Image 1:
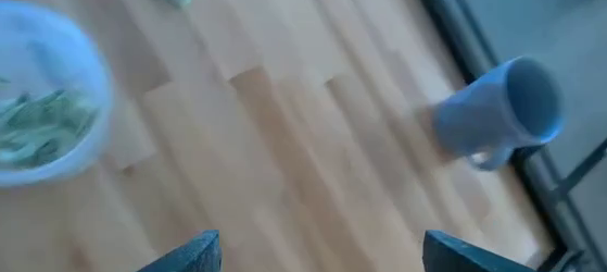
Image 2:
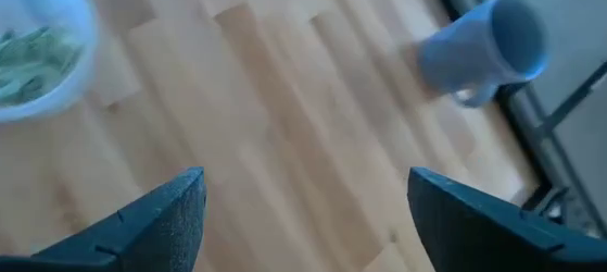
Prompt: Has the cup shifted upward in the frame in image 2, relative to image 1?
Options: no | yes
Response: yes

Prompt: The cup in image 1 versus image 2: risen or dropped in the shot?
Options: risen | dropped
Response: dropped

